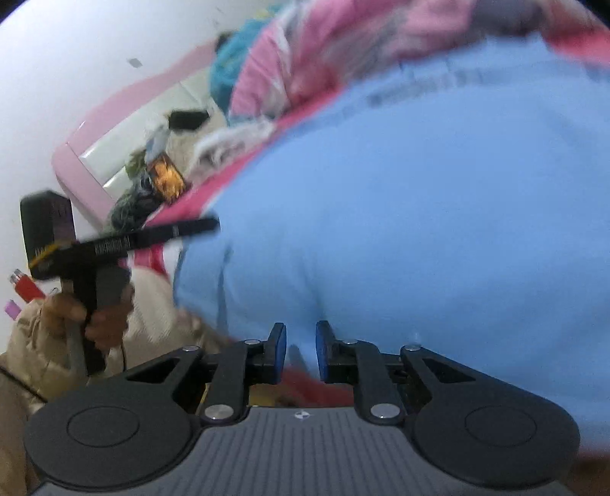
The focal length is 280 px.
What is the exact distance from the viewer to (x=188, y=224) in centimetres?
21.2

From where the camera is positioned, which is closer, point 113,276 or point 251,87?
point 113,276

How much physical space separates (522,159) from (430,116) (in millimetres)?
126

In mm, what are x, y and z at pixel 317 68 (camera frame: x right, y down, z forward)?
(34, -451, 556)

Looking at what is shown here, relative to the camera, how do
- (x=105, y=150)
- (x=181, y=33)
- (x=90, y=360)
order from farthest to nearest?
(x=181, y=33), (x=105, y=150), (x=90, y=360)

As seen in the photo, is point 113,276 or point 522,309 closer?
point 522,309

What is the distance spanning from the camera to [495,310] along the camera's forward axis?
3.65 inches

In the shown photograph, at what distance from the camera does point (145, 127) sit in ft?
3.19

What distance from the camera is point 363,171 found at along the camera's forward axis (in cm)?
20.7

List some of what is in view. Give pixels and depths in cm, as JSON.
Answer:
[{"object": "lit phone", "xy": [166, 177], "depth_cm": 66.9}]

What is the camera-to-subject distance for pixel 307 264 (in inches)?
7.02

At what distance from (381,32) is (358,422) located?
0.67 meters

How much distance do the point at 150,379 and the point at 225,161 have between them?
22.53 inches

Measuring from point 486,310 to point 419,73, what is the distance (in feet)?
1.53

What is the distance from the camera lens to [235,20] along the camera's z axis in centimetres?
132.8

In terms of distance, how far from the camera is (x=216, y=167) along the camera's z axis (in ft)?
1.89

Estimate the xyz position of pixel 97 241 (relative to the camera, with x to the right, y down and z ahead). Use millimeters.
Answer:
(-163, -16, 183)

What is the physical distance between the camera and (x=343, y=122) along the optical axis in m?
0.34
